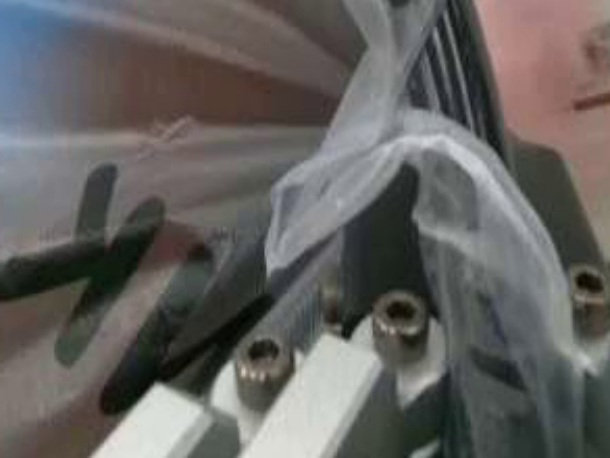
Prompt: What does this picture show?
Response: A blurry close-up shows crumpled clear plastic film draped over dark and pale mechanical parts with metal bolts, with more see-through plastic and dark bar shapes on the left.

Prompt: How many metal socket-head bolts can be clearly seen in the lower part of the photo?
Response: Three

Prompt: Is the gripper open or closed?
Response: It's hard to tell from this view

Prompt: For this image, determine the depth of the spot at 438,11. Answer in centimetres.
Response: 11.3

